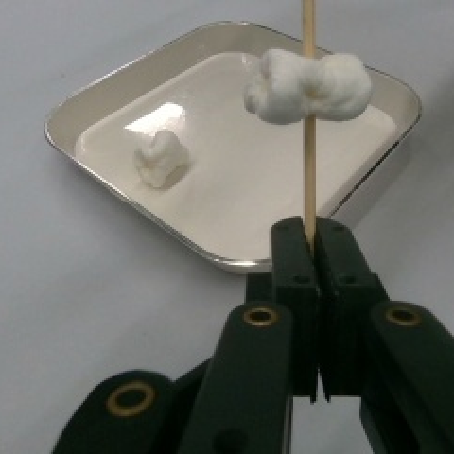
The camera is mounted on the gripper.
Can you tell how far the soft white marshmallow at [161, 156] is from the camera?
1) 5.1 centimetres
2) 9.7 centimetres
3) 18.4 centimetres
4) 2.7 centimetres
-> 3
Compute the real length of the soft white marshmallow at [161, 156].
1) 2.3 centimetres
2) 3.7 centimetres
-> 1
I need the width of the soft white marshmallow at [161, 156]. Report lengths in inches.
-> 0.6 inches
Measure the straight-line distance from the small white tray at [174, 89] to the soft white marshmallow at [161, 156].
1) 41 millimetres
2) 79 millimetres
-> 2
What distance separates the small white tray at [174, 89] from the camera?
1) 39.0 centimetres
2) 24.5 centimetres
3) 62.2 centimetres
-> 2
